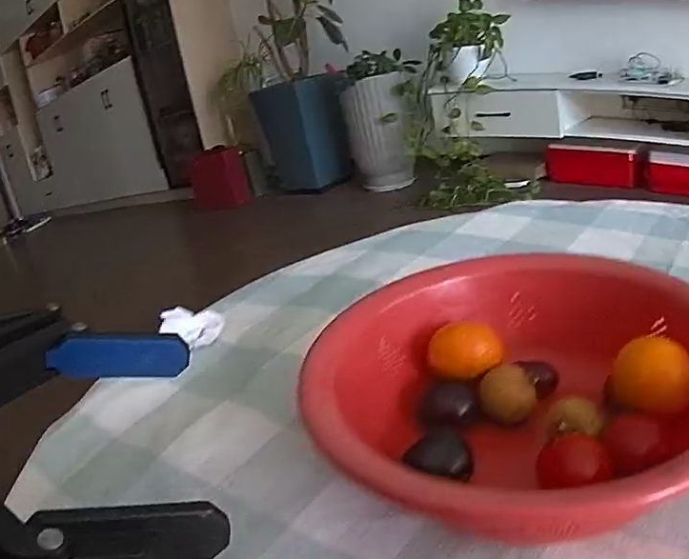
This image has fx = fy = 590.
> How far into the scene is the spot at (119,231), counting from the camera? [feet]
10.8 feet.
> What's the depth to the spot at (670,144)? [feet]
5.7 feet.
> Which is the far one, the spot at (444,127) or the spot at (483,452)?
The spot at (444,127).
> Has the spot at (631,42) got more than 15 feet of space between it and the camera? Answer yes or no.
No.
> Please tell me whether the spot at (17,482) or the spot at (306,216) is farther from the camera.
The spot at (306,216).
> Please give distance of the spot at (483,452) from the spot at (631,42). [feet]
7.2 feet.
> What is the true 3D distance from the spot at (17,482) to the spot at (119,231)? [feet]
10.5 feet.
